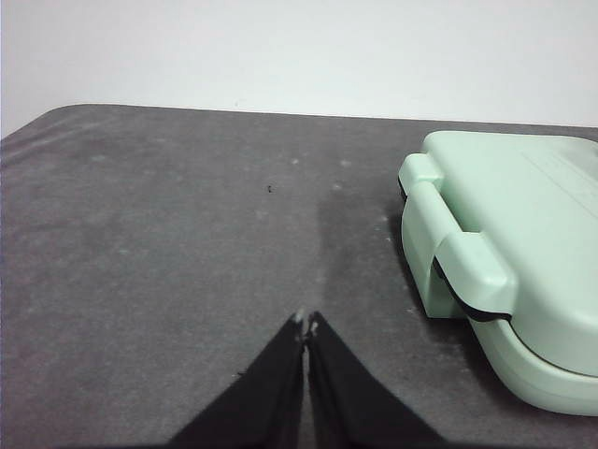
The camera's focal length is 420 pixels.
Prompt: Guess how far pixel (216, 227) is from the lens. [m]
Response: 0.390 metres.

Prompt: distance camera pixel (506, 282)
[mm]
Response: 217 millimetres.

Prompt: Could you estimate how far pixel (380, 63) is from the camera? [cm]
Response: 66.7 centimetres.

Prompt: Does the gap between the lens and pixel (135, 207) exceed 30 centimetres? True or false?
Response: True.

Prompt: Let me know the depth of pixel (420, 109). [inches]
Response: 27.8 inches.

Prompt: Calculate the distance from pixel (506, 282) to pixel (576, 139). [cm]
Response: 24.6 centimetres.

